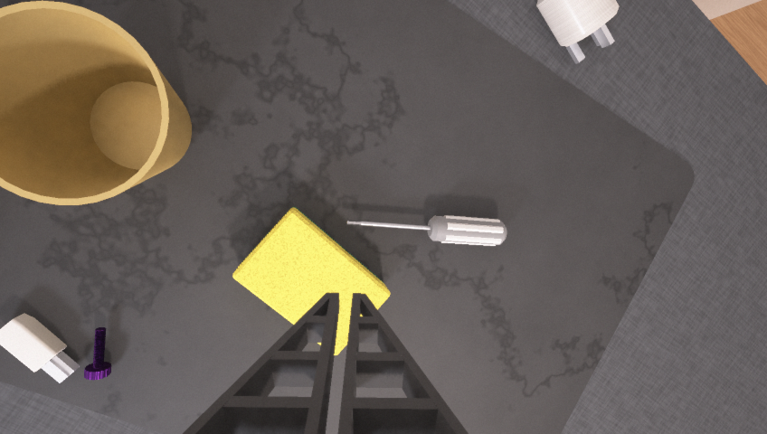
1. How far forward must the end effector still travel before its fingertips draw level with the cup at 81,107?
13.0 cm.
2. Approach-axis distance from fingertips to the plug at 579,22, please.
18.9 cm.
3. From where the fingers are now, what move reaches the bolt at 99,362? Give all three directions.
Left by 17.0 cm / down by 11.4 cm / forward by 6.7 cm.
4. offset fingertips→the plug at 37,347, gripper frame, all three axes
Left by 20.1 cm / down by 9.8 cm / forward by 6.4 cm.
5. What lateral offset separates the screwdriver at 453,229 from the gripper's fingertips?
Right by 6.4 cm.
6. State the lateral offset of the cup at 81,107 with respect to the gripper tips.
Left by 16.5 cm.
